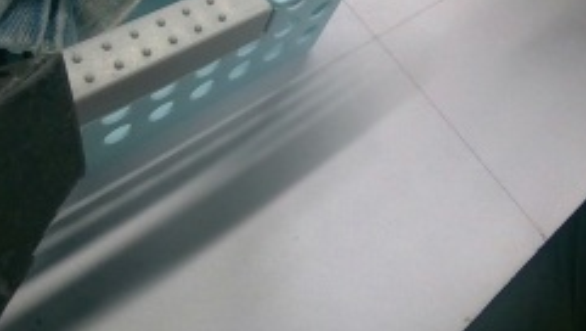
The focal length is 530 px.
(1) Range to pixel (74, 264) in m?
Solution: 0.164 metres
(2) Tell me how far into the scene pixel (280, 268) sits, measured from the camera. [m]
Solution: 0.177 metres
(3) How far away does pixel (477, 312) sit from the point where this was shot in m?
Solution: 0.189 metres
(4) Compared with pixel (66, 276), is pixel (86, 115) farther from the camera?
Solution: no
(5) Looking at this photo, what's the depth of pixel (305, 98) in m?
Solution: 0.204 metres
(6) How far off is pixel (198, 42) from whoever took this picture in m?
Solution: 0.108 metres
